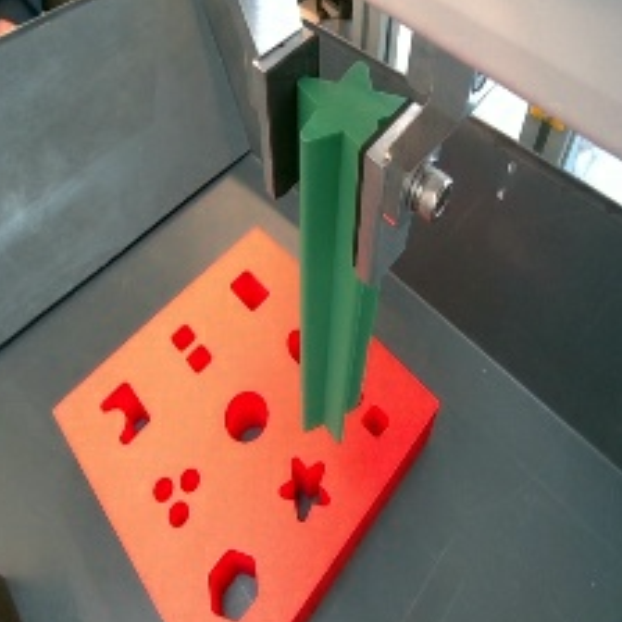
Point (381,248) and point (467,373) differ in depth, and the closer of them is point (381,248).
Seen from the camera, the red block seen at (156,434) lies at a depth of 13.6 in.
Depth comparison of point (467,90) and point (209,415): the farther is point (209,415).
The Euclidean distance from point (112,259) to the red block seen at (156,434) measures 8.9 in.
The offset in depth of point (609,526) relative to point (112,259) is -5.8 in.
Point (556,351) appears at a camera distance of 15.0 in.
